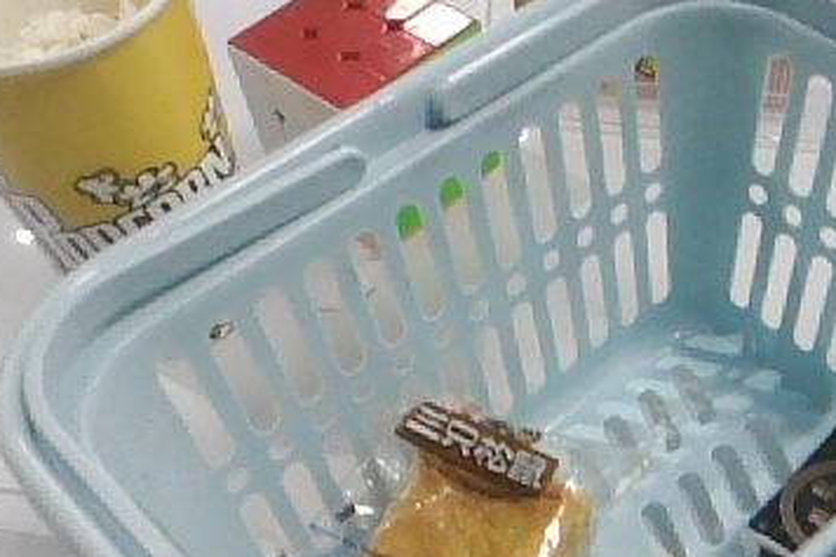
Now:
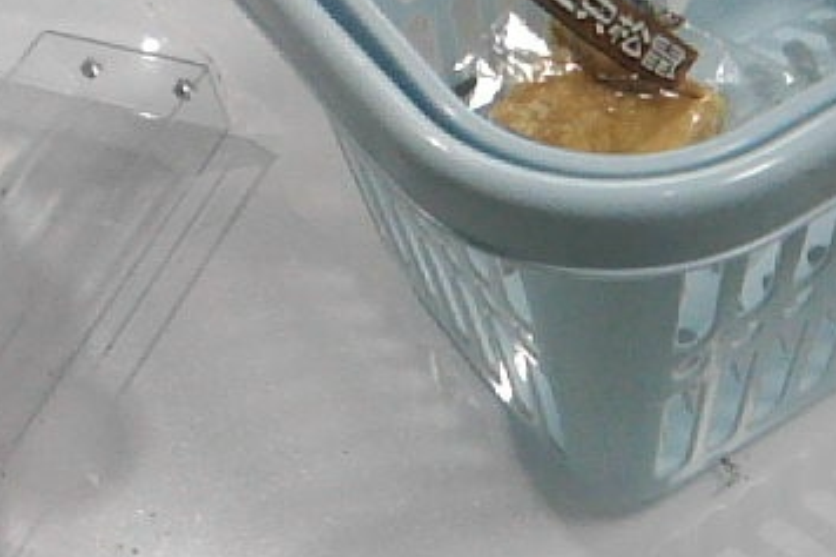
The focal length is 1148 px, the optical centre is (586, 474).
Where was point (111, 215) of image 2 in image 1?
out of view
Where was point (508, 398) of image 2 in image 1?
out of view
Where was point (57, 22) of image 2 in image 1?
out of view
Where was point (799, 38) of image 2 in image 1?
[651, 388]
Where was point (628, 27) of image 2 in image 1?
[491, 447]
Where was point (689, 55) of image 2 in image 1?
[550, 463]
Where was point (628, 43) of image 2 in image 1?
[493, 462]
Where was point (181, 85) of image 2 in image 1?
hidden
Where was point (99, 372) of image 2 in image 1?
out of view
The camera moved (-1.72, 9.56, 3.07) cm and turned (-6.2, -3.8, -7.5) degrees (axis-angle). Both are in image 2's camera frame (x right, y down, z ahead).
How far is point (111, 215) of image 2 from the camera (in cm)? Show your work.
In image 1: out of view, so can't triangulate
Estimated depth: about 47.4 cm
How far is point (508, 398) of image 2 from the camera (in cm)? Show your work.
In image 1: out of view, so can't triangulate
Estimated depth: about 39.7 cm
